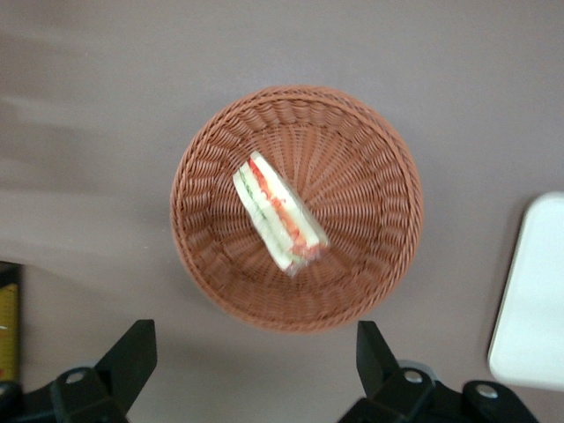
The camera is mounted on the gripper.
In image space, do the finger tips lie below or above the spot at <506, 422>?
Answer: above
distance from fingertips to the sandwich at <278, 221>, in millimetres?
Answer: 190 mm
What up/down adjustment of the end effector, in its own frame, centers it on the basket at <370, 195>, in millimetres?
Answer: up 34 mm
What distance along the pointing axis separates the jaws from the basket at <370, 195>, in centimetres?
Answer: 27.5 cm
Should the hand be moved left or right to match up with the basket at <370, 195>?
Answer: right
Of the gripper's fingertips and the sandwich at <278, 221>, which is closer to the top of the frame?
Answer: the sandwich at <278, 221>
